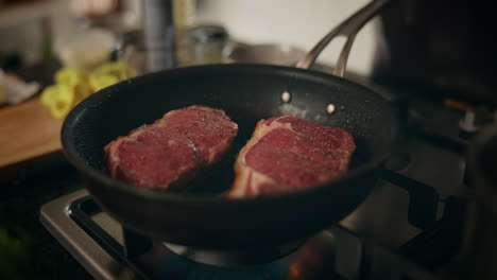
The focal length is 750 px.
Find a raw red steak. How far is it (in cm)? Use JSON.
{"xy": [171, 147], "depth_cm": 70.4}
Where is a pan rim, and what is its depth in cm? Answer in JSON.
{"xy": [210, 197], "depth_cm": 56.4}
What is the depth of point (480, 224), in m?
0.56
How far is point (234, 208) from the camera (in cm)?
55.8
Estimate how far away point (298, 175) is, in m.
0.66
